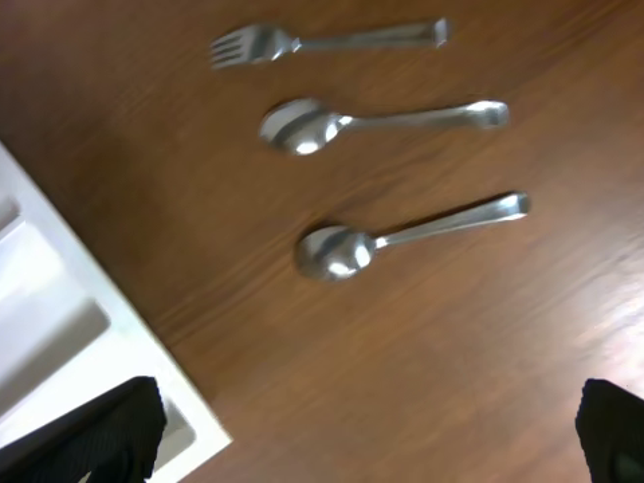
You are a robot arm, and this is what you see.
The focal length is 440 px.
Query: Working up from the photo's lower edge, would the metal handle seen at [507, 208] be met later than the fork seen at [259, 42]?
Result: No
Query: If the gripper must avoid moving toward the metal handle seen at [507, 208], should it shift left or right in the camera image?
Result: Left
Query: From the camera's angle, does the metal handle seen at [507, 208] head right if it's pushed at the fork seen at [259, 42]?
Result: No
Query: In the camera's view, shifting the gripper which way, right or left, would widen the sideways gap to the fork seen at [259, 42]?
Result: Right
Query: Which of the metal handle seen at [507, 208] or the fork seen at [259, 42] sits with a smaller gap to the image's upper border?
Result: The fork
